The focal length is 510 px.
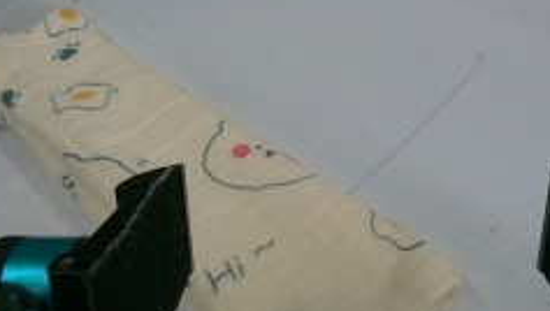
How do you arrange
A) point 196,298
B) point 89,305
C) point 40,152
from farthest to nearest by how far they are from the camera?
1. point 40,152
2. point 196,298
3. point 89,305

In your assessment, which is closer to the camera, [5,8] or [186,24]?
[186,24]

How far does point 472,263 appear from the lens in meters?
0.176

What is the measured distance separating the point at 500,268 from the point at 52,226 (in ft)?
0.638

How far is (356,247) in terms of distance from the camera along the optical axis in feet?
0.560

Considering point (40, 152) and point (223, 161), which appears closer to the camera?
point (223, 161)

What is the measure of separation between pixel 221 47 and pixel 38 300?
239mm

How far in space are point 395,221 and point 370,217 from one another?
2.2 centimetres

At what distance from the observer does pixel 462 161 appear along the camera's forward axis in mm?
205

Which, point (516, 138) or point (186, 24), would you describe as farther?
point (186, 24)

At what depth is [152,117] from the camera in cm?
23.7

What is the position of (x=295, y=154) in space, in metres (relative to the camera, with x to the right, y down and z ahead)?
(0.010, 0.000, 0.231)

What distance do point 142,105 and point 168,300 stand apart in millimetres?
168

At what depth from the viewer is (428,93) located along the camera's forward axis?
23.4 centimetres

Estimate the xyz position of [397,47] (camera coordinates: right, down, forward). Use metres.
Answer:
(0.064, -0.056, 0.260)

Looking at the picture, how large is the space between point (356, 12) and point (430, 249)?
168 mm

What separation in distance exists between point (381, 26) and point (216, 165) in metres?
0.129

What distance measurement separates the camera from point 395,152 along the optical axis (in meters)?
0.217

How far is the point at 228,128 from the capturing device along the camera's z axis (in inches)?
8.69

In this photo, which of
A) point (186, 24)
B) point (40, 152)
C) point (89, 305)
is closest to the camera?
point (89, 305)

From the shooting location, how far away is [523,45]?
24.0 cm

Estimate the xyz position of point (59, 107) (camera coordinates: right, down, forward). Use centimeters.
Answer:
(-10.2, -2.2, 24.8)

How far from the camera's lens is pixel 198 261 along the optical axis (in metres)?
0.174
